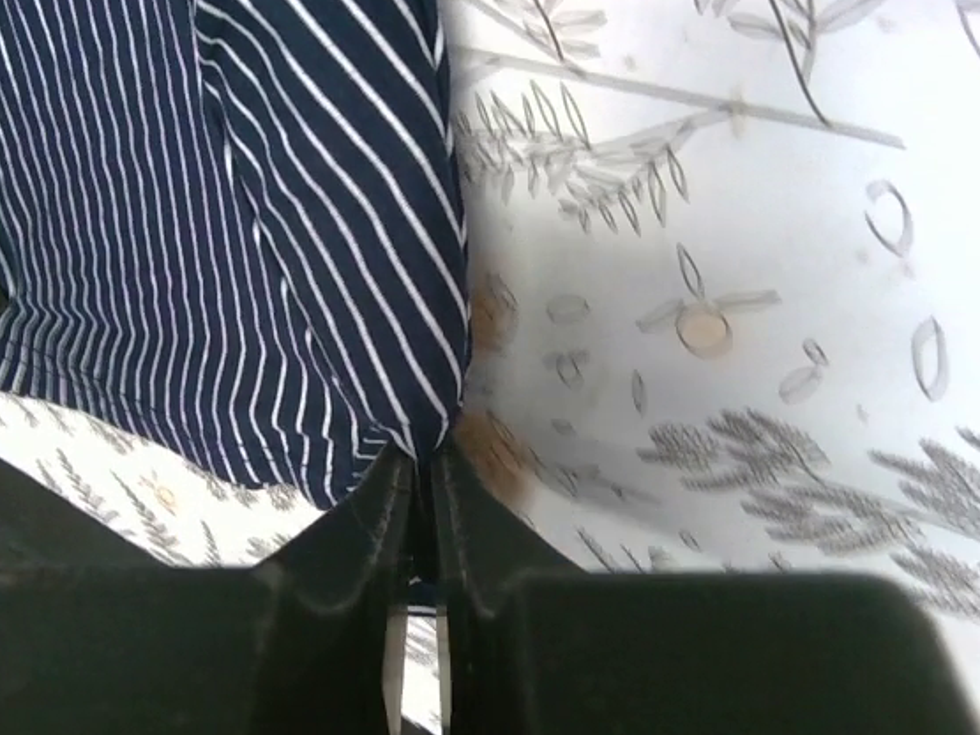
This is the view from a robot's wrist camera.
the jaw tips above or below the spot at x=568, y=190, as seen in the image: below
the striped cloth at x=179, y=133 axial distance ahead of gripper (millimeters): 59
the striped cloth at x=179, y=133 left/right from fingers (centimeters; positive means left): 5.6
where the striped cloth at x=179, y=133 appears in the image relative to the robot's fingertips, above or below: above
